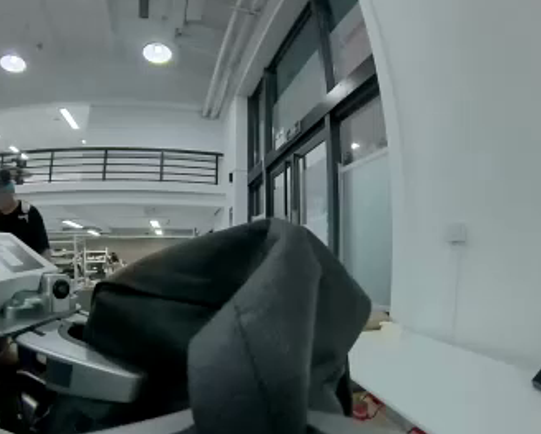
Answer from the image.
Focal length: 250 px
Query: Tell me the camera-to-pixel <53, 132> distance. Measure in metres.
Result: 4.88
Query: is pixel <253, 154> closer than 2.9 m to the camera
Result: no
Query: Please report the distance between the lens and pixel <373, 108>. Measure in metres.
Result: 2.17
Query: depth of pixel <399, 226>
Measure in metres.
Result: 1.35
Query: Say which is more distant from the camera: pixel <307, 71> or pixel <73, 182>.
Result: pixel <73, 182>
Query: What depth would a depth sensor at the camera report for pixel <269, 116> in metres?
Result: 4.45
